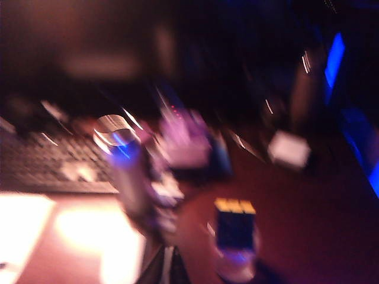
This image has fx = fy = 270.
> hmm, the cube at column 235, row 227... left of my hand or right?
right
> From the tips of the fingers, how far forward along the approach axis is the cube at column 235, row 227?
225 mm
